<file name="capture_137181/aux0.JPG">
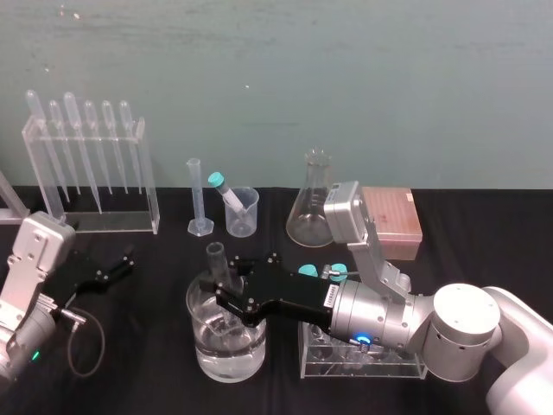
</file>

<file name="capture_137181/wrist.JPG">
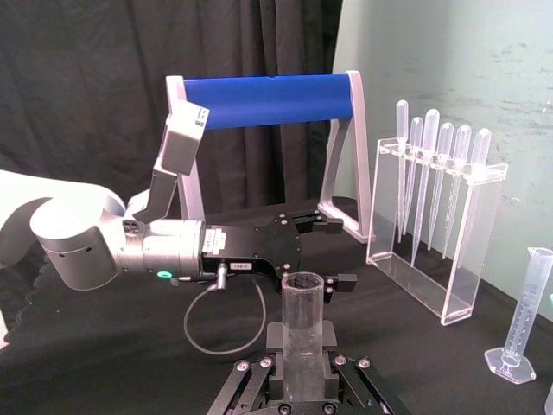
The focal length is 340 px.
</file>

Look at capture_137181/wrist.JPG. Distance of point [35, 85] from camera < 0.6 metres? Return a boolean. false
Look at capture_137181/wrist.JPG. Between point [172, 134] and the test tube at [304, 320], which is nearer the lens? the test tube at [304, 320]
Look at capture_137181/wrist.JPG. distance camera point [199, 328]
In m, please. 0.413 metres
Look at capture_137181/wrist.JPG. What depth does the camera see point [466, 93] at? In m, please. 0.788 metres
